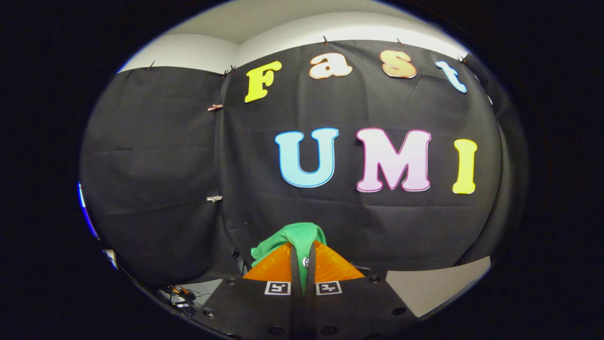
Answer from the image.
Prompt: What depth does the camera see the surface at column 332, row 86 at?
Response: ~0.63 m

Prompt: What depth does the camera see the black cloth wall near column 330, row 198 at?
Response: ~0.70 m

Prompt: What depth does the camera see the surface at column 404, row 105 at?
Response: ~0.53 m

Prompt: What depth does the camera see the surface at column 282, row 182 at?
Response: ~0.78 m

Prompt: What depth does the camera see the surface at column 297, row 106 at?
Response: ~0.70 m

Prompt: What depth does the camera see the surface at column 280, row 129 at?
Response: ~0.75 m

